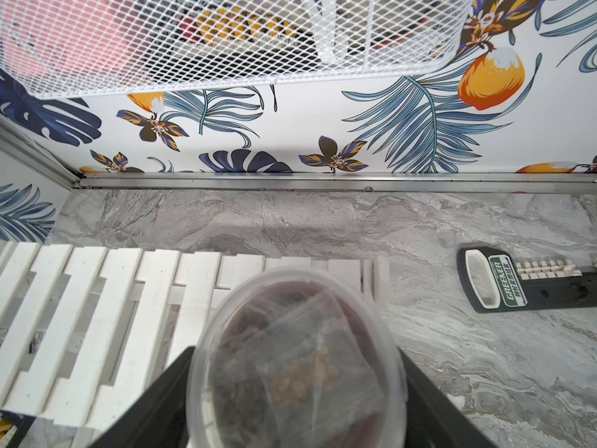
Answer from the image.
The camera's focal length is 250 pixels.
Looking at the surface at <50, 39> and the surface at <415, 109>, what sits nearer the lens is the surface at <50, 39>.
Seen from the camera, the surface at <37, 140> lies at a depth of 20.5 inches.
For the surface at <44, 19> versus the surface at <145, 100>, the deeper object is the surface at <145, 100>.
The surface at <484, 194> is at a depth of 18.6 inches.
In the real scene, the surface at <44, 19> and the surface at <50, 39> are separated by 0.5 inches, point to point.
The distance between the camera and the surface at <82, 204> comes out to 22.4 inches.
